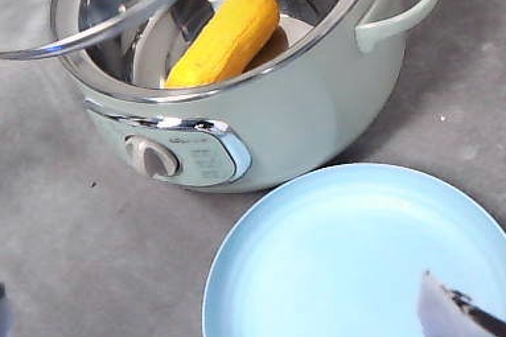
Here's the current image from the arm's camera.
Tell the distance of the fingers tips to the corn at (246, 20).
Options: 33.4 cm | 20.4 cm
33.4 cm
